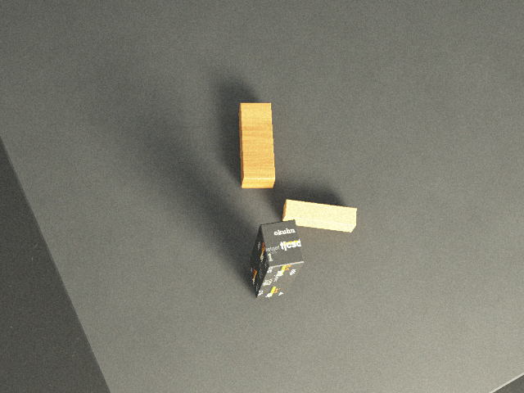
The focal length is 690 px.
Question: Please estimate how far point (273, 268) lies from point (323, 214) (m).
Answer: 0.132

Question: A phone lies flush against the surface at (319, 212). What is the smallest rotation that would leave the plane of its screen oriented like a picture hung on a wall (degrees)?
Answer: 90

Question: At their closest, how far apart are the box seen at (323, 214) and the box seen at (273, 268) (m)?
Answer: 0.034

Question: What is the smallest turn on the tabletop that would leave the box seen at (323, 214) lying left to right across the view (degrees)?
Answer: 6

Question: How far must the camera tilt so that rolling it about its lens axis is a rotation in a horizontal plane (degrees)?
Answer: 21

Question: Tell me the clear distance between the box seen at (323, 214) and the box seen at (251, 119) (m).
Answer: 0.022

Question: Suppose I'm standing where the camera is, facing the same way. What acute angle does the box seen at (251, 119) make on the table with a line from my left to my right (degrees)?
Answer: 87

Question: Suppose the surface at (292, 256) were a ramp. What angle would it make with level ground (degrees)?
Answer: 0

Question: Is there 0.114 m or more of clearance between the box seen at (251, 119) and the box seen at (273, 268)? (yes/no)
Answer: No

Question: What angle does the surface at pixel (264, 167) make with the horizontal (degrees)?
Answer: 0

